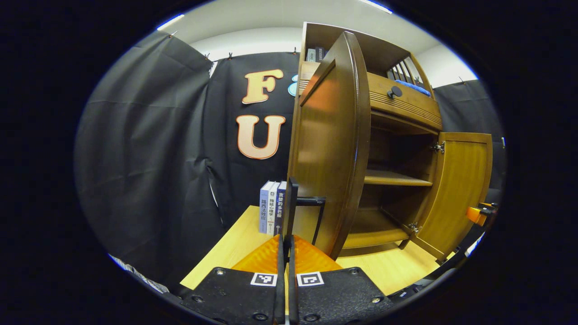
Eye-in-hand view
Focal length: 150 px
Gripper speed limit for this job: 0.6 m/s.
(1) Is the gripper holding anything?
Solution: Nothing that can be seen.
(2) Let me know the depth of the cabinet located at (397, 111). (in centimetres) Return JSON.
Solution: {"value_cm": 31.7}
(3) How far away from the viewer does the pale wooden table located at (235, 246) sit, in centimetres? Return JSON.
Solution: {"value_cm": 48.9}
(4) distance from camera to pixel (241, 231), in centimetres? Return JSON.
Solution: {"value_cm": 61.3}
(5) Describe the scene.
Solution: A brown wooden cabinet with open doors stands on a light wooden surface, with a few upright books beside it. Black curtains surround the area, and large letters, including an F and a U, are on the one behind. The gripper's orange and black fingers show at the bottom of the round fisheye view.
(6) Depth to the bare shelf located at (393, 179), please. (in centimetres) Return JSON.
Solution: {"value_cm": 39.6}
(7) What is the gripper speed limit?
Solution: The gripper speed limit is 0.6 m/s.
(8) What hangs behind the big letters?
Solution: A black curtain.
